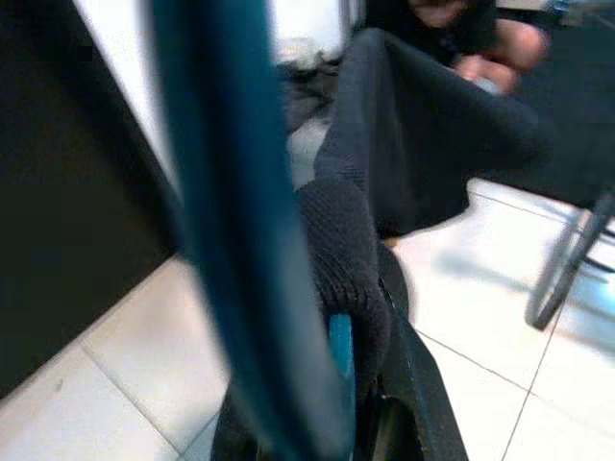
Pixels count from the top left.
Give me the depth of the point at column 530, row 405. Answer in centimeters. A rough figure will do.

approx. 77 centimeters

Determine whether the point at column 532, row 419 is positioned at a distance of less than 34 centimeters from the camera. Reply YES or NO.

NO

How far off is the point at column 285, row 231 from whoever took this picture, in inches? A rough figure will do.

approx. 2 inches

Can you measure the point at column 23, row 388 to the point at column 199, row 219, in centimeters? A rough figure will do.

approx. 120 centimeters

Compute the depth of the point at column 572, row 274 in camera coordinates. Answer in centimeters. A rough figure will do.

approx. 92 centimeters

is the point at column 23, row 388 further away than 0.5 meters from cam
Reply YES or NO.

YES

